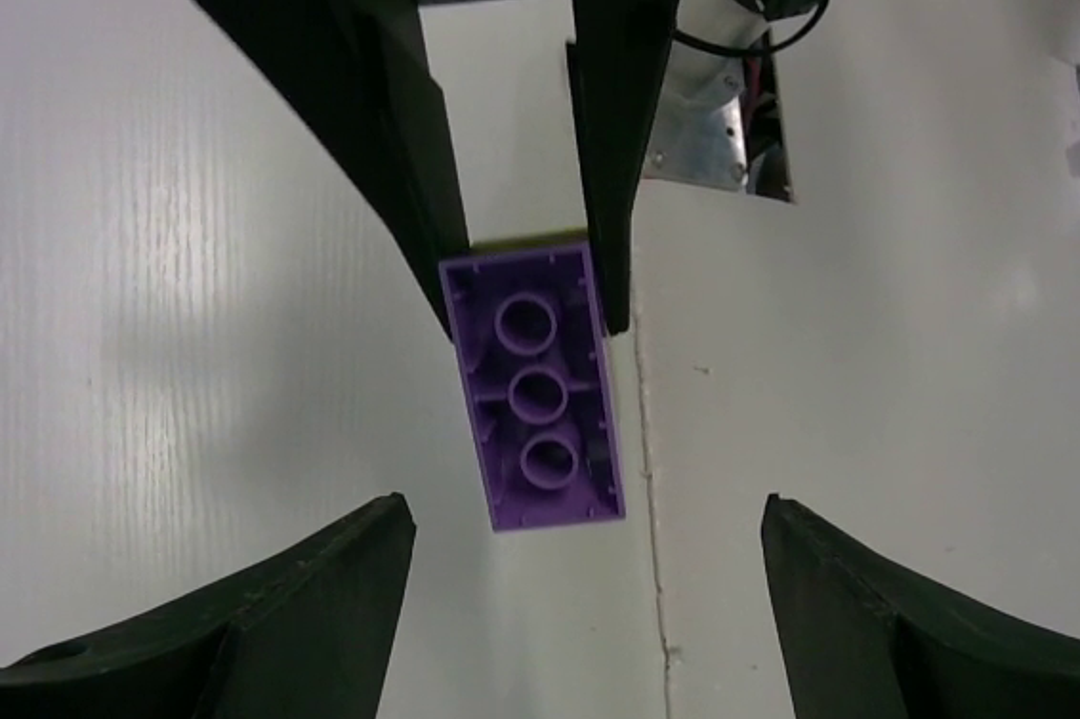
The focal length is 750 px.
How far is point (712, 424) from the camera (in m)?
0.451
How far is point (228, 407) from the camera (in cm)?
33.8
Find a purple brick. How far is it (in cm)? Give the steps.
Location: (523, 308)
Endpoints: (513, 252), (562, 523)
Size in the image = √((562 - 513)² + (523 - 252)²) = 275 px
Physical size ≈ 6.3 cm
Depth = focal length · physical size / size in the image = 750 · 6.3 / 275 = 17.2 cm
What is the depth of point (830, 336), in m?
0.506
